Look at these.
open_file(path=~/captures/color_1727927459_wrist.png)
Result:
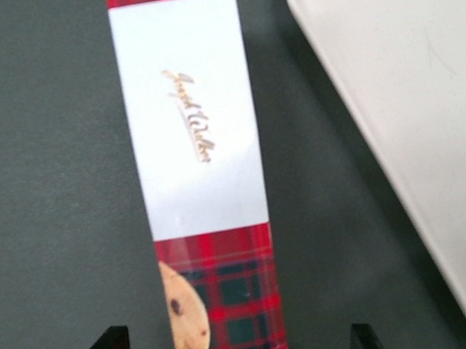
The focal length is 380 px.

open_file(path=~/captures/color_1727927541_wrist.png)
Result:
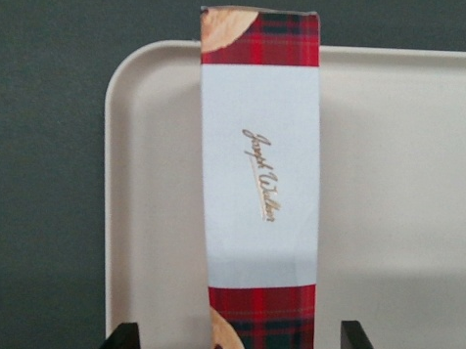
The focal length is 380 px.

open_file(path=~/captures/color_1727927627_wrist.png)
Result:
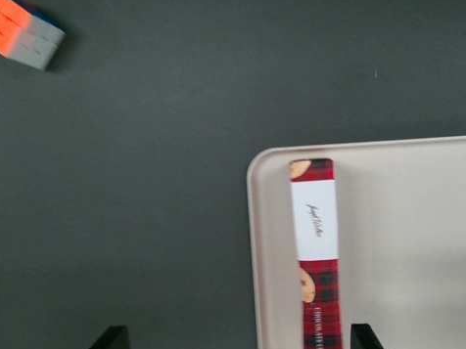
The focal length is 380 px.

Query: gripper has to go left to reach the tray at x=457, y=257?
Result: Nope.
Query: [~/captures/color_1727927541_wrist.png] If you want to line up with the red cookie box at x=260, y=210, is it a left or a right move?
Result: Right.
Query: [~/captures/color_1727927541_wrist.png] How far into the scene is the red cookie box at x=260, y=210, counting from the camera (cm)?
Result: 13 centimetres.
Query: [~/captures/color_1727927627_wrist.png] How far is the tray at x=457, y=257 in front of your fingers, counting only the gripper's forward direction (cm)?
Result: 23 centimetres.
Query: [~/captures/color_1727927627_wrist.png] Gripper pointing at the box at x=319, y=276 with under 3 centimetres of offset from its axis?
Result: Nope.
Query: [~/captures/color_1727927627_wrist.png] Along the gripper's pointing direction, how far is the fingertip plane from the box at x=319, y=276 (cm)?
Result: 17 centimetres.
